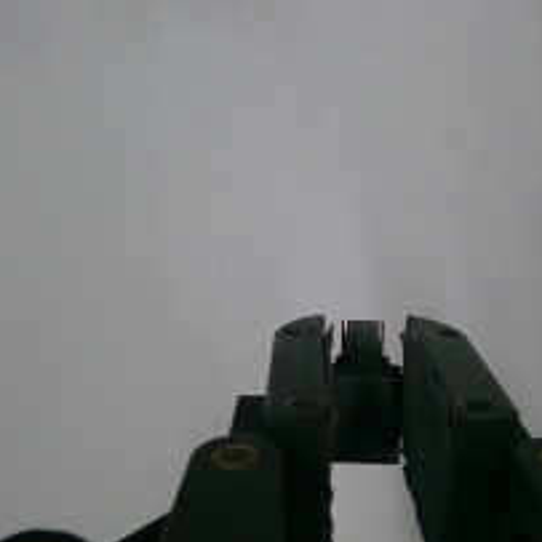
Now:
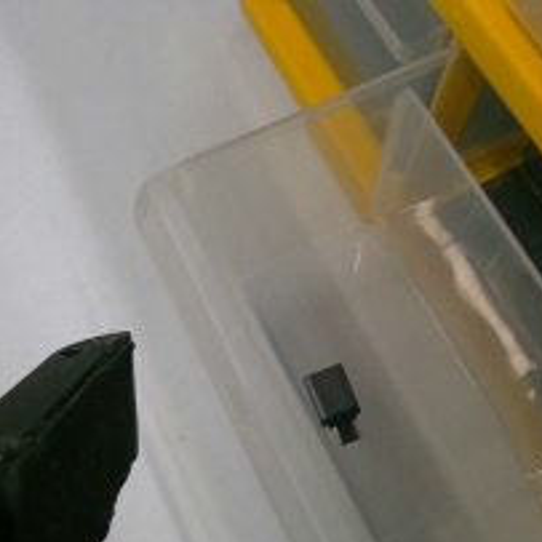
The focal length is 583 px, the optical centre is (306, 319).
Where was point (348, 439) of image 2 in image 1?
out of view
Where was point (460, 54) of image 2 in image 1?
out of view
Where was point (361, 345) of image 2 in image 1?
out of view
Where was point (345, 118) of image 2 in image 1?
out of view
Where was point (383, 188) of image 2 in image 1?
out of view
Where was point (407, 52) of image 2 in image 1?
out of view
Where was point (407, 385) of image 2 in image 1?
out of view
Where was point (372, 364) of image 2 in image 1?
out of view
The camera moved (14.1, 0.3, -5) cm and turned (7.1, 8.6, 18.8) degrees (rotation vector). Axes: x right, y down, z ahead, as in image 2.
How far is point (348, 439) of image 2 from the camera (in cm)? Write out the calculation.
Match in image 1: out of view, so can't triangulate
Depth by eye ≈ 22.3 cm
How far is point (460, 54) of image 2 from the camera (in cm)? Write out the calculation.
Match in image 1: out of view, so can't triangulate
Depth by eye ≈ 15.4 cm
